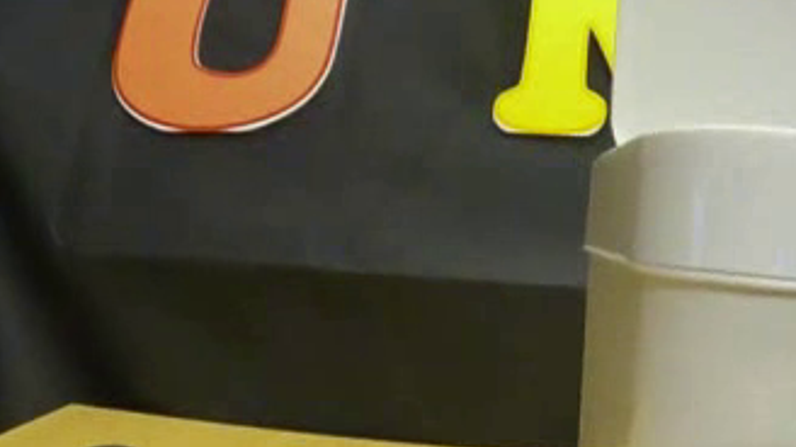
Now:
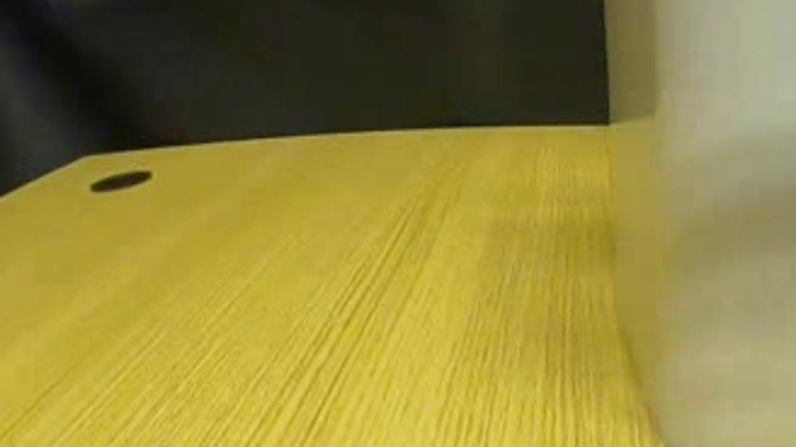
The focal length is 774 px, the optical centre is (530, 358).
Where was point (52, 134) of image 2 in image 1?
[44, 380]
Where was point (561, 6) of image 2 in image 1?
[538, 341]
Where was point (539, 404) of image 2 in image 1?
out of view
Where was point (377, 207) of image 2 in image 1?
out of view
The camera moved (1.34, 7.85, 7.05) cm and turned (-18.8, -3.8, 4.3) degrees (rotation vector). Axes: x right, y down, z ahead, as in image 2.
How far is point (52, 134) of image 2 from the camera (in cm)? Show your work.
Match in image 1: (44, 380)
Lens distortion: too large to triangulate
Estimated depth ≈ 68.6 cm
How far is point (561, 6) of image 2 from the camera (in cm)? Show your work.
Match in image 1: (538, 341)
Lens distortion: too large to triangulate
Estimated depth ≈ 60.3 cm
